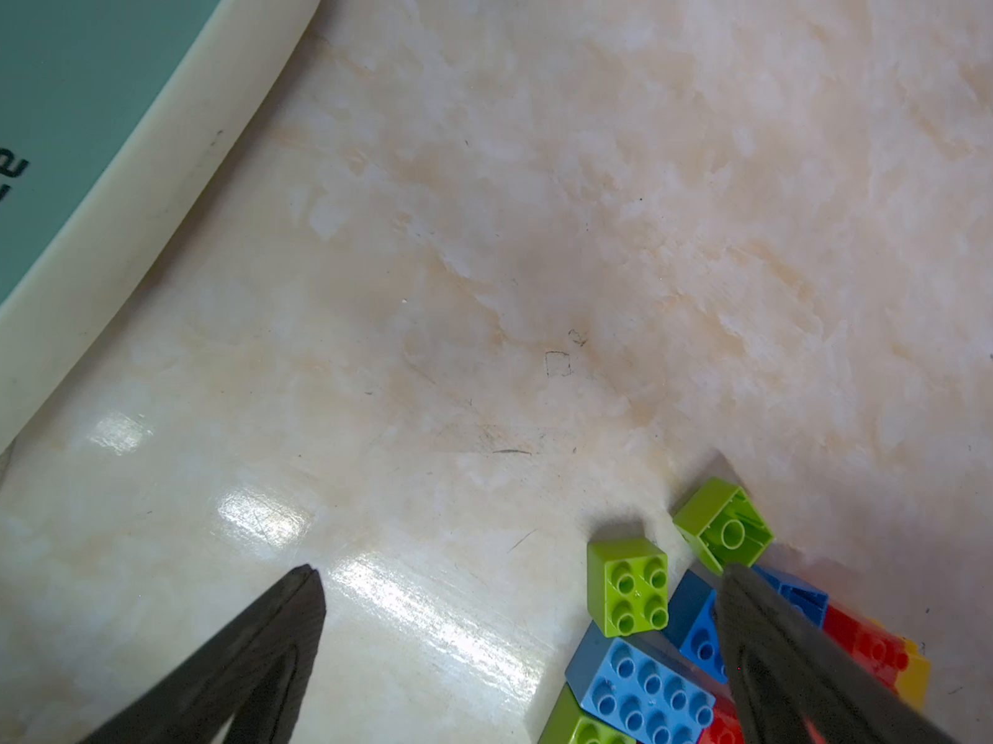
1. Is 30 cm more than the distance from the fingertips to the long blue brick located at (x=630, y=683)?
Yes
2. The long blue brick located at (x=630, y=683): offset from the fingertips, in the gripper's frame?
Right: 5.2 cm, down: 11.7 cm, forward: 4.1 cm
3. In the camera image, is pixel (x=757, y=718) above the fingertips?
No
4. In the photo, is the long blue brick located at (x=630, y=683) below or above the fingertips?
Below
